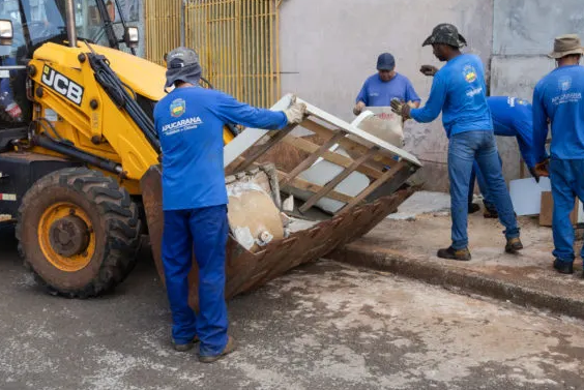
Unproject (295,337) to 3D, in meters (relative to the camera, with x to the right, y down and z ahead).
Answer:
(0.02, 0.87, 4.70)

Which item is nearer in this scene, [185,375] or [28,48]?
[185,375]

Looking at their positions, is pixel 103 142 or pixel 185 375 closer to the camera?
pixel 185 375

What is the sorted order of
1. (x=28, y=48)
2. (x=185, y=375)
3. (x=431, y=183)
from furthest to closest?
(x=431, y=183) > (x=28, y=48) > (x=185, y=375)

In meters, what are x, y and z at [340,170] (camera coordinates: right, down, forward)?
(0.38, -0.20, 5.95)

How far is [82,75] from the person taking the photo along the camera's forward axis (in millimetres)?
5719

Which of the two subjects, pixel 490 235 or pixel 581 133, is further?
pixel 490 235

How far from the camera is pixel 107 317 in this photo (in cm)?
511

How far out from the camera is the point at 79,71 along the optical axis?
18.8 ft

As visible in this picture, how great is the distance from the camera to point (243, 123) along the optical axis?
4.42 metres

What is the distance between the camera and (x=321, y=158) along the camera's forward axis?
589 centimetres

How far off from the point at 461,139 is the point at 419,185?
50 centimetres

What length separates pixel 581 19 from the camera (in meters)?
7.28

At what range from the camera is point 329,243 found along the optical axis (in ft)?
18.6

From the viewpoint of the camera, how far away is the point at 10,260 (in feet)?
21.7

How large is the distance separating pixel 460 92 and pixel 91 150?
2902mm

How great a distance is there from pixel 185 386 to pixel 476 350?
65.6 inches

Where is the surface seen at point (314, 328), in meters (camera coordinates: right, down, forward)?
(0.14, 0.84, 4.84)

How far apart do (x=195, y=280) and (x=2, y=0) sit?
10.2ft

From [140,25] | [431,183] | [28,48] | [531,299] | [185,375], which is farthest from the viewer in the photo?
[140,25]

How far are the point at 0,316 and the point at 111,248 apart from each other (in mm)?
897

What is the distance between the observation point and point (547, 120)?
5.68 m

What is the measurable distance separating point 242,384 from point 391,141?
2.64 m
